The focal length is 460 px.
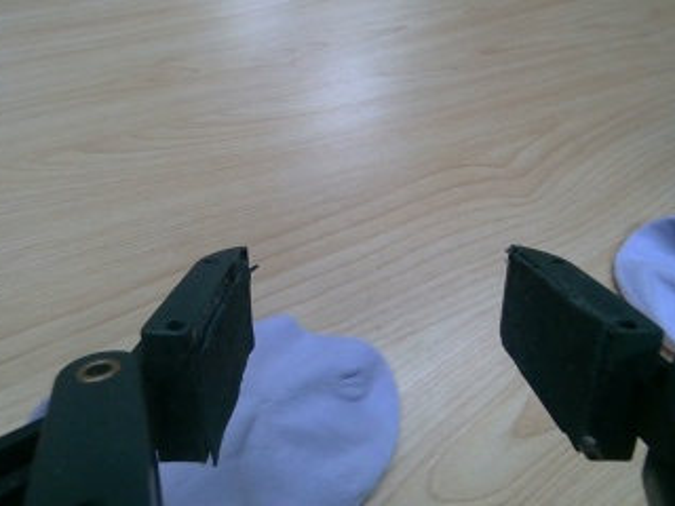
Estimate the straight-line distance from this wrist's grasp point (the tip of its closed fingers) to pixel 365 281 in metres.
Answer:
0.106

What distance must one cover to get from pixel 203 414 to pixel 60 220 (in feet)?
0.642

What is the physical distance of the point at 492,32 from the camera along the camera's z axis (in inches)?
14.61

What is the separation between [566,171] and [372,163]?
11.9cm

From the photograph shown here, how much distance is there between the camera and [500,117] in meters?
0.305

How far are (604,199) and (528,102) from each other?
3.61 inches

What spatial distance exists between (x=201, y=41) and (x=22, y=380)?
0.254m

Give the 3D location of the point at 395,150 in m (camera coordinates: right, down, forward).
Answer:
(0.035, -0.062, 0.276)

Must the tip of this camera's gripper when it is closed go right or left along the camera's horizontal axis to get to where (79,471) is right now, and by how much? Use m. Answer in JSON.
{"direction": "left", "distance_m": 0.036}

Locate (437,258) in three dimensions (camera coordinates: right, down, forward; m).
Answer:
(0.050, 0.003, 0.231)

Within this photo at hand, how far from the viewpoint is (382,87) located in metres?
0.313

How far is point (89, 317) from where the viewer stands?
0.640ft

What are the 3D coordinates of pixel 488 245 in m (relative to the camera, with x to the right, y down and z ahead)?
(0.078, -0.004, 0.238)

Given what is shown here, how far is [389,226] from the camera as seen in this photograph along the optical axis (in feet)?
0.788

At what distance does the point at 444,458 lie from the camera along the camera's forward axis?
0.175 metres

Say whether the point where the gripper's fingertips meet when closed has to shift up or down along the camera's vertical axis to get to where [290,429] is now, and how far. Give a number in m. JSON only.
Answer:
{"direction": "down", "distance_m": 0.058}

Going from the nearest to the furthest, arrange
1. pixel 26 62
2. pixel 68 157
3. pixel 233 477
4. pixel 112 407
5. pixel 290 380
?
pixel 112 407
pixel 233 477
pixel 290 380
pixel 68 157
pixel 26 62

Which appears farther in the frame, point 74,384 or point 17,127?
point 17,127

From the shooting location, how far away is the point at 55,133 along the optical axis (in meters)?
0.259

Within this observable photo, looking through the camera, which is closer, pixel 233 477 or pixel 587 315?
pixel 587 315

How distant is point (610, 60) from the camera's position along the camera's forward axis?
0.362 meters

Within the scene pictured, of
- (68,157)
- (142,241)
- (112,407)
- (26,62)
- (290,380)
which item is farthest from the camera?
(26,62)

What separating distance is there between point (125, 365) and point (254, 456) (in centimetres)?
11.3

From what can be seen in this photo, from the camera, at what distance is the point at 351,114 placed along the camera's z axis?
292 millimetres

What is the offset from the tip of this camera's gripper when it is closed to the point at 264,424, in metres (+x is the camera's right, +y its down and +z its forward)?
(-0.035, 0.057, 0.058)

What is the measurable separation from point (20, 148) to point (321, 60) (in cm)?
19.8

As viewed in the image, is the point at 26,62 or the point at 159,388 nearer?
the point at 159,388
